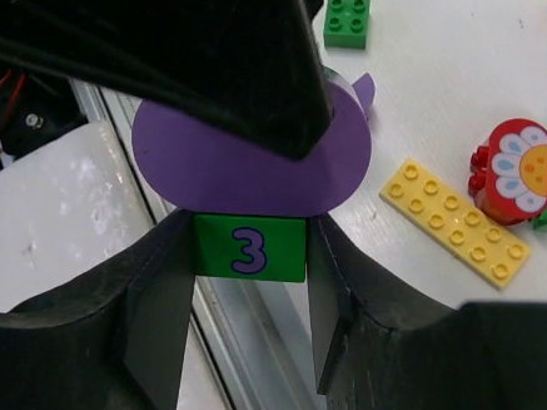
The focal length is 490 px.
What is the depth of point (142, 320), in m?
0.083
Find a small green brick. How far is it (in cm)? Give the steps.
Pixel: (344, 21)
Edge pixels: (325, 22), (369, 24)
Size in the image = √((369 − 325)² + (24 − 22)²) = 44 px
Actual size ≈ 3.2 cm
Distance from the camera = focal length × actual size ÷ size in the image = 490 × 3.2 ÷ 44 = 35.6 cm
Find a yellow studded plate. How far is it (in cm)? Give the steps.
Pixel: (456, 221)
Edge pixels: (393, 174), (518, 271)
Size in the image = √((518 − 393)² + (271 − 174)²) = 158 px
Actual size ≈ 9.6 cm
Distance from the camera = focal length × actual size ÷ size in the image = 490 × 9.6 ÷ 158 = 29.8 cm
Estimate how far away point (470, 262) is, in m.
0.308
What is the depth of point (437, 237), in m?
0.316
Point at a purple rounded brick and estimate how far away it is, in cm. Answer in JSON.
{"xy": [234, 177], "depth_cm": 13.0}
